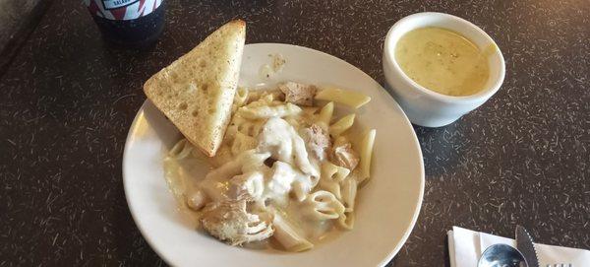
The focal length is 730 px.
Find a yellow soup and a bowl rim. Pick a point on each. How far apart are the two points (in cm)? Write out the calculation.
Yellow soup: pixel (442, 61), depth: about 64.1 cm
Bowl rim: pixel (429, 92), depth: about 60.2 cm
Offset across the image: about 3.5 cm
Depth offset = 64.1 - 60.2 = 3.9 cm
Straight-line distance = sqrt(offset across the image^2 + depth offset^2) = sqrt(3.5^2 + 3.9^2) = 5.2 cm
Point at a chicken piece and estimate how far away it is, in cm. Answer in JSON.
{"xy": [234, 223], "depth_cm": 54.7}
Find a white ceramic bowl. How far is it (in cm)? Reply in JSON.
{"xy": [429, 99], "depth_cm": 60.5}
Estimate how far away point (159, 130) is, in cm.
60.2
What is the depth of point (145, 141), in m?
0.587
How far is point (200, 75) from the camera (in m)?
0.626
